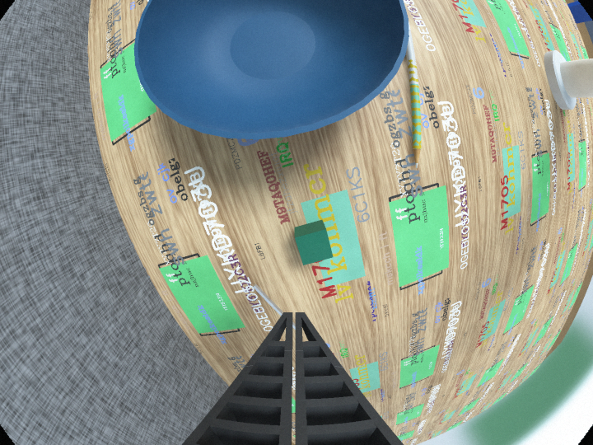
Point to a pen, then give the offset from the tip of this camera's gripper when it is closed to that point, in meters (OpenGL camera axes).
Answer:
[414,99], offset (0.090, 0.137, -0.035)

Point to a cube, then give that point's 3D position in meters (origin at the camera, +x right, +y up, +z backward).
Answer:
[313,242], at (0.011, -0.014, -0.150)

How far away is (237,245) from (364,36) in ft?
0.596

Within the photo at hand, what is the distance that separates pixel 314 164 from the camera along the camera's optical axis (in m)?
0.156

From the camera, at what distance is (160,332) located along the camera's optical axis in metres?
0.502

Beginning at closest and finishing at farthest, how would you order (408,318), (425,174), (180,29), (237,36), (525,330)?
(180,29), (237,36), (425,174), (408,318), (525,330)

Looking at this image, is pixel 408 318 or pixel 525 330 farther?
pixel 525 330

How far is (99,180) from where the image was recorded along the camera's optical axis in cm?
41.9

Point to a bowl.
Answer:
(268, 61)

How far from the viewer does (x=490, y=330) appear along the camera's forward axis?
0.226 meters

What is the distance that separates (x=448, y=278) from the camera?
0.620 ft

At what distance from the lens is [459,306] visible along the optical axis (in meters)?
0.203

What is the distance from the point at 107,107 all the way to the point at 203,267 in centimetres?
17.8

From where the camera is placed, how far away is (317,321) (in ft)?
0.654

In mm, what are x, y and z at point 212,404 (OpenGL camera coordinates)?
(-292, -634, -559)

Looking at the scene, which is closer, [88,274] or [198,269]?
[198,269]

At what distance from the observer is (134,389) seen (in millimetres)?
321

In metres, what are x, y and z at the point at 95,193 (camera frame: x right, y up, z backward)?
(-0.512, 0.075, -0.404)

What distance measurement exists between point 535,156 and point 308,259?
0.977ft

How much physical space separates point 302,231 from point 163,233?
121 millimetres
